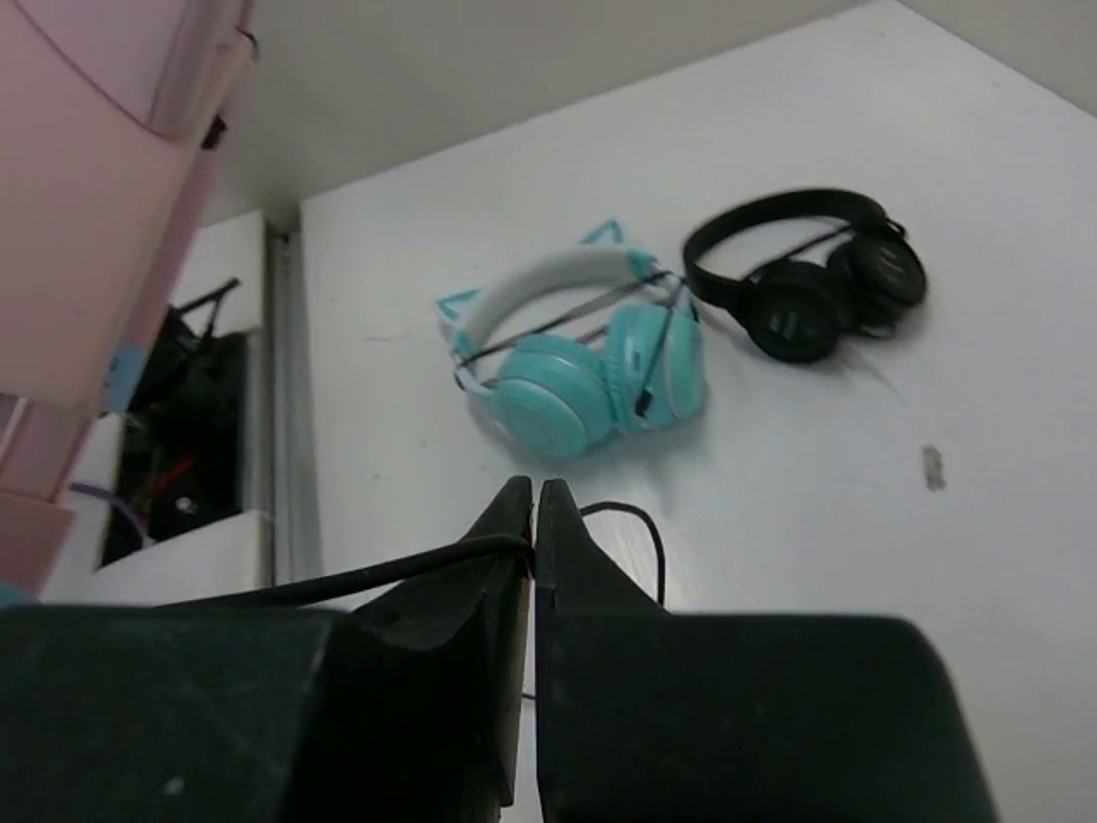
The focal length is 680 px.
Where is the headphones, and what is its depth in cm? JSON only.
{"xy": [794, 304], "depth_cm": 43.4}
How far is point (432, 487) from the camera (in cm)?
46.9
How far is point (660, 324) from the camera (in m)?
0.41
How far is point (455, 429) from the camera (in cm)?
49.6
